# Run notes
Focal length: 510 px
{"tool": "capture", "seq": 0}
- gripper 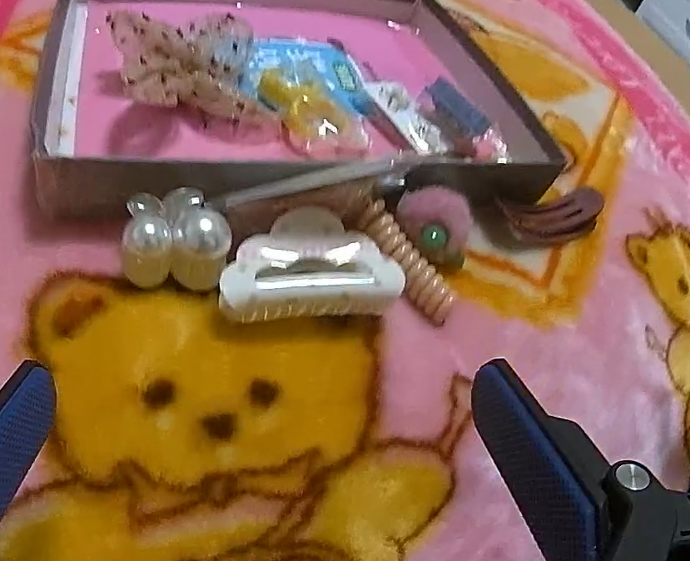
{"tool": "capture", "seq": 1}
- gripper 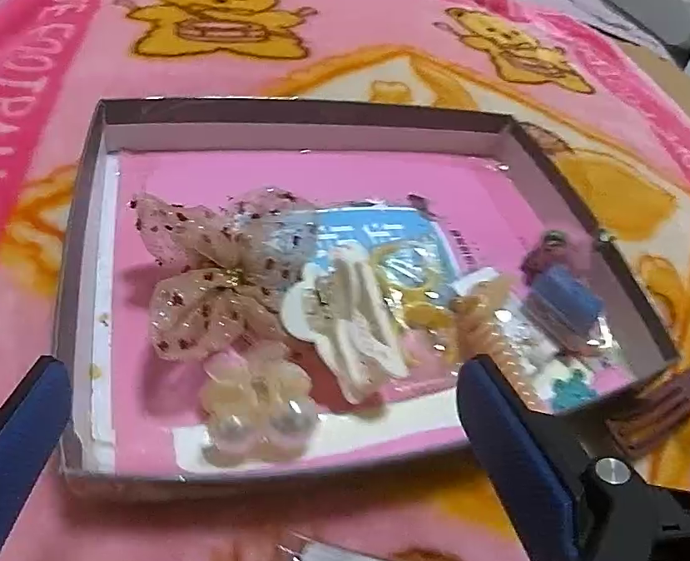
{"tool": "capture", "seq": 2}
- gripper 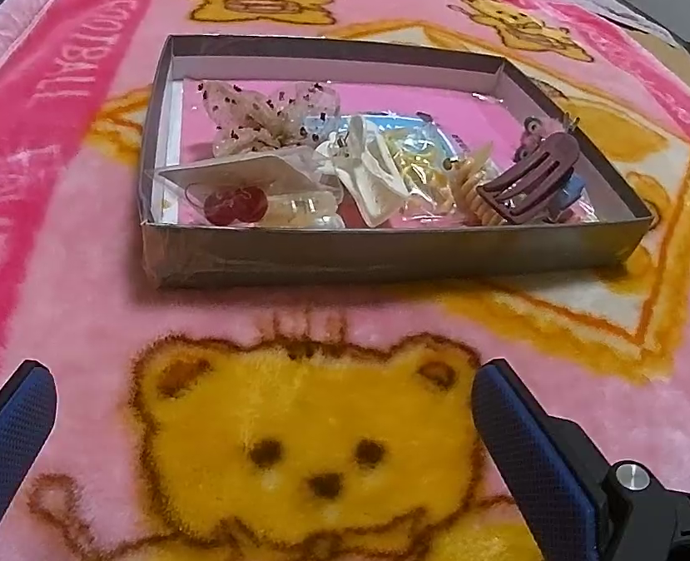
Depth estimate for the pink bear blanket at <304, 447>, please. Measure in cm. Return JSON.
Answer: {"result_cm": 18.9}
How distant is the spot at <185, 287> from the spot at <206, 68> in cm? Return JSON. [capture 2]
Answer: {"result_cm": 22.2}
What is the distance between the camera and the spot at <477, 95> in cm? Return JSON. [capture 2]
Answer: {"result_cm": 44.1}
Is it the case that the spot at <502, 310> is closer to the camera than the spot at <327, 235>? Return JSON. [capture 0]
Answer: {"result": false}
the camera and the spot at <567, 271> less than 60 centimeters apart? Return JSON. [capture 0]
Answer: {"result": true}
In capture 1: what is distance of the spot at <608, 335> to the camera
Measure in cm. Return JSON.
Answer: {"result_cm": 29.3}
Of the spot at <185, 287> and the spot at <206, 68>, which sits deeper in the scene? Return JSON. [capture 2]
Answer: {"result": "spot at <206, 68>"}
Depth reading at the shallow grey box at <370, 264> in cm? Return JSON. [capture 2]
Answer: {"result_cm": 24.5}
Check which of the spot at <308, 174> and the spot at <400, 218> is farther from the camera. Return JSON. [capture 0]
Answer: {"result": "spot at <400, 218>"}
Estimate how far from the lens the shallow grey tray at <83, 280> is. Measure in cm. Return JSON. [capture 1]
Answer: {"result_cm": 21.0}
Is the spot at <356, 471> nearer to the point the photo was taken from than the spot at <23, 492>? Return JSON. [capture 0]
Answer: {"result": false}
